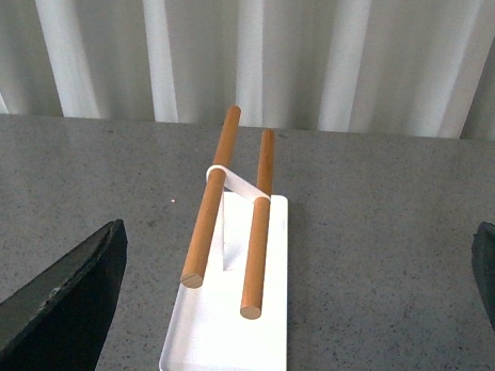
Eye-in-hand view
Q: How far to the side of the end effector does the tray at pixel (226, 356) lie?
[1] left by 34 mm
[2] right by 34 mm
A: 1
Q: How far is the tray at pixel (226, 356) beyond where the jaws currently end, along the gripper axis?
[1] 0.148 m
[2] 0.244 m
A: 1
